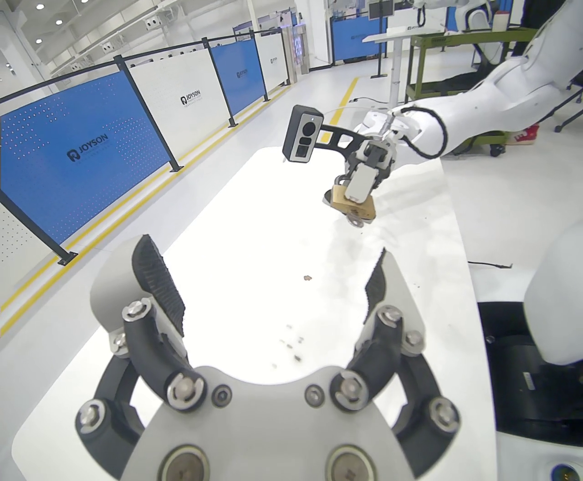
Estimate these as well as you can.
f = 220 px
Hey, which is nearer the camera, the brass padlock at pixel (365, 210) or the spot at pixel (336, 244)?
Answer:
The brass padlock at pixel (365, 210)
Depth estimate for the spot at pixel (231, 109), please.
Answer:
3.32 m
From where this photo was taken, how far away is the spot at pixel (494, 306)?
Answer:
0.52 m
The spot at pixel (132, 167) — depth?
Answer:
2.11 m
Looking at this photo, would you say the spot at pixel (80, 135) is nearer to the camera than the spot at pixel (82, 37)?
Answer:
Yes
